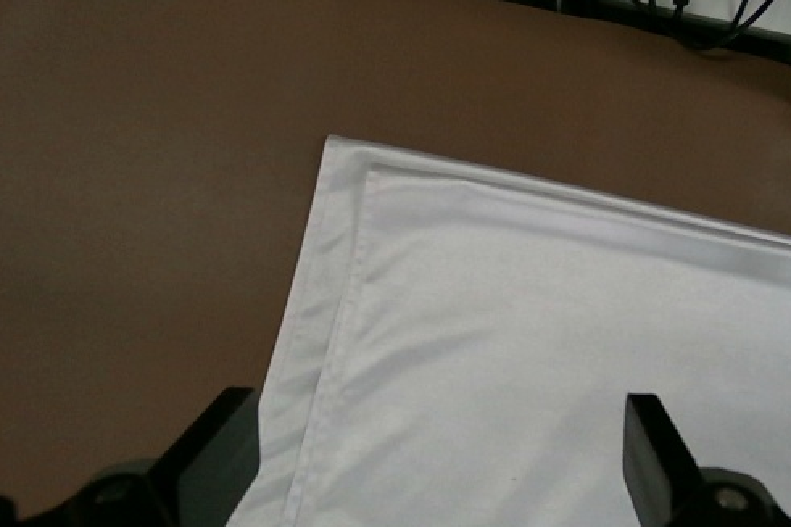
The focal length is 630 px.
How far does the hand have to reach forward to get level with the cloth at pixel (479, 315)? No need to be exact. Looks like 14 inches.
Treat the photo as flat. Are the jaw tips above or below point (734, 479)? In the photo, the jaw tips are above point (734, 479).
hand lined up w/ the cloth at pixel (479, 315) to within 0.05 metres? no
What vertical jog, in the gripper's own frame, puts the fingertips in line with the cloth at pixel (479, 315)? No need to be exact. Move 3 inches down.
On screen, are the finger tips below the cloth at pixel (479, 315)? Yes.
